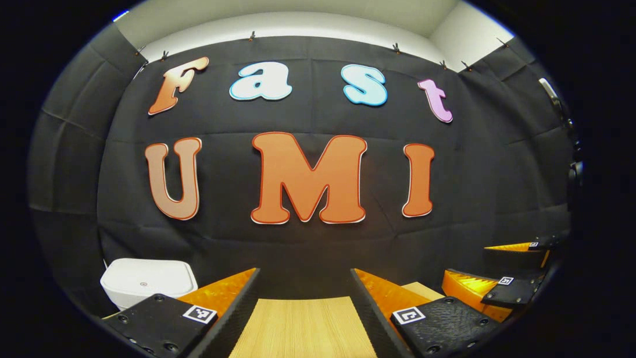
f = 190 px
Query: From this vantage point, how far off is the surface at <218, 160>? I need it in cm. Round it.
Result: Roughly 55 cm.
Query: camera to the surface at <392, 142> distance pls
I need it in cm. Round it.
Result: I'd say 60 cm.
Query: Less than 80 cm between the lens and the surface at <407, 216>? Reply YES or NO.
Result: YES
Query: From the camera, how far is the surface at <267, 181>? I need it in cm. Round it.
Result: Estimated at 55 cm.
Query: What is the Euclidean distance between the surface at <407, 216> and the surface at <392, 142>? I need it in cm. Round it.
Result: They're about 29 cm apart.
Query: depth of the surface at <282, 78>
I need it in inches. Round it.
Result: 23 in, roughly.
